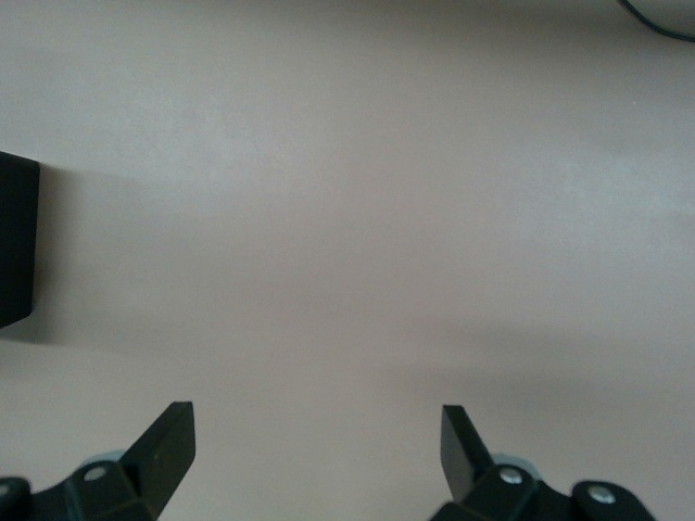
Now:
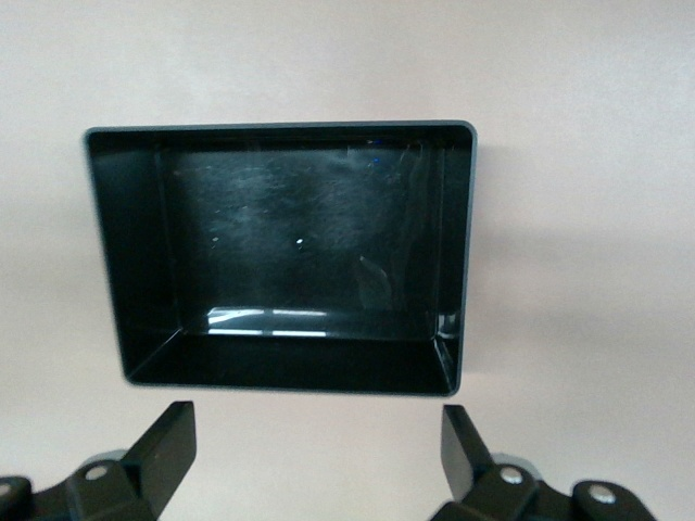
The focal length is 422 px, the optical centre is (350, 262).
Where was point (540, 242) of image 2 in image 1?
[473, 282]
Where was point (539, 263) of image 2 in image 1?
[472, 297]
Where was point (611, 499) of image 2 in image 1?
on the gripper
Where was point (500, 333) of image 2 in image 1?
[442, 352]
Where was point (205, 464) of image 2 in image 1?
hidden
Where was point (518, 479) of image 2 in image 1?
on the gripper
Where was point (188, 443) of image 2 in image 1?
on the gripper
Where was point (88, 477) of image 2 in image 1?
on the gripper
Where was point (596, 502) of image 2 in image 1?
on the gripper
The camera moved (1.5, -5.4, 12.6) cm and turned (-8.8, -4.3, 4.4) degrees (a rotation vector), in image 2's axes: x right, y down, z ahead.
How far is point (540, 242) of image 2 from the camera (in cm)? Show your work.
Match in image 1: (473, 282)
Lens distortion: small
Corrected for the turn = (473, 282) rotated by (8.8, 4.3, -4.4) degrees = (508, 206)
Disparity in y = 206 - 242 = -36 px
Pixels from centre = 206 - 262 = -56 px
Depth = (focal length * move down - pixels from centre * move ahead) / disparity = (422 * (-5.4) - (-56) * 12.6) / (-36) = (-2278.8 - (-705.6)) / (-36) = -1573.2 / (-36) = 43.7 cm
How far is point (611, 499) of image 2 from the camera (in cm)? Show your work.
Match in image 1: it moves with the camera, so can't triangulate
Depth ≈ 9.2 cm
